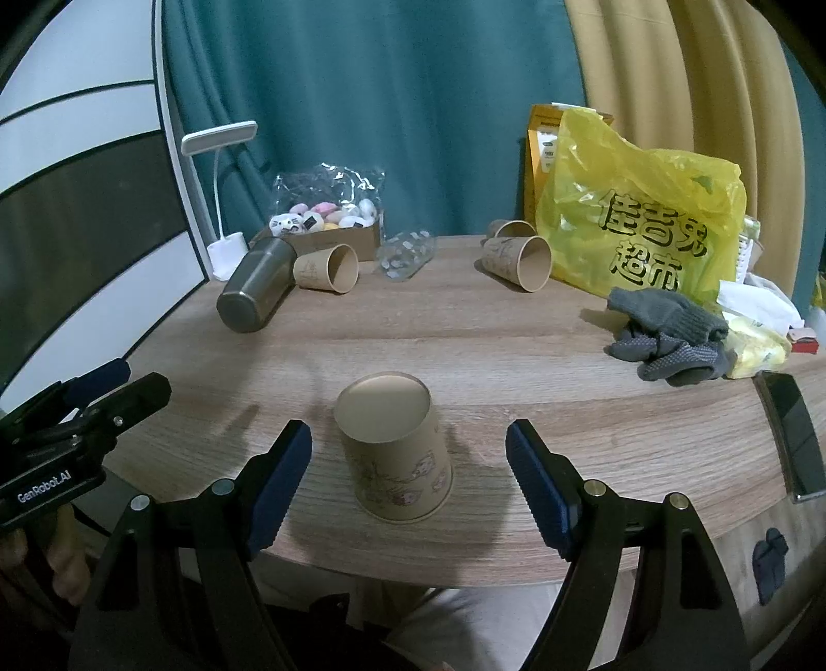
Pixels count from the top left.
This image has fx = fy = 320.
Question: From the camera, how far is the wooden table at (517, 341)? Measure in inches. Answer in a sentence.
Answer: The wooden table at (517, 341) lies at roughly 12.6 in from the camera.

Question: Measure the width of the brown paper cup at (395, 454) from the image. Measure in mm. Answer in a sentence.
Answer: The breadth of the brown paper cup at (395, 454) is about 53 mm.

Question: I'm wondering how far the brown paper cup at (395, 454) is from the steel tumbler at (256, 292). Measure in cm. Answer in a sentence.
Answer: Measured point to point, the steel tumbler at (256, 292) and the brown paper cup at (395, 454) are 32.0 cm apart.

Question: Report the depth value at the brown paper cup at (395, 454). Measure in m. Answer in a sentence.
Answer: The brown paper cup at (395, 454) lies at roughly 0.149 m from the camera.

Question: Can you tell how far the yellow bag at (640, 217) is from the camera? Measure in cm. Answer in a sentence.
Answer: In this image, the depth of the yellow bag at (640, 217) is roughly 31.3 cm.

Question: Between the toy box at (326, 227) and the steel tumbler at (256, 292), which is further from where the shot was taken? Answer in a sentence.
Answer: Of the steel tumbler at (256, 292) and the toy box at (326, 227), the one sitting further away is the toy box.

